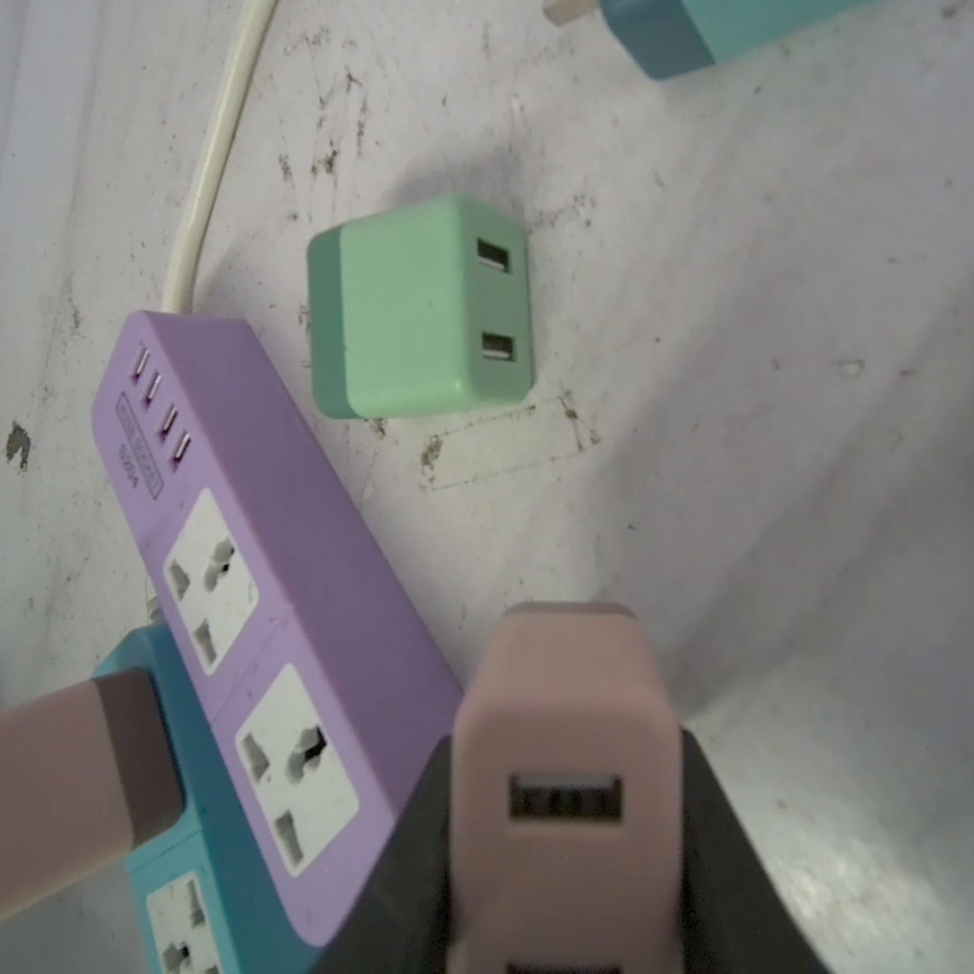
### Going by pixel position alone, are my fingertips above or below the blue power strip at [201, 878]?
above

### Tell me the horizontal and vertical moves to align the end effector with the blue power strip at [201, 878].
left: 3.6 inches; down: 3.4 inches

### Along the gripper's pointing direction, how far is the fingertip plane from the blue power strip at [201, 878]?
1.2 inches

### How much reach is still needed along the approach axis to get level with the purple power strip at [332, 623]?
1.8 inches

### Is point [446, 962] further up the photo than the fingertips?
no

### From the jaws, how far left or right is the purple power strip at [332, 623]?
left: 2.0 inches

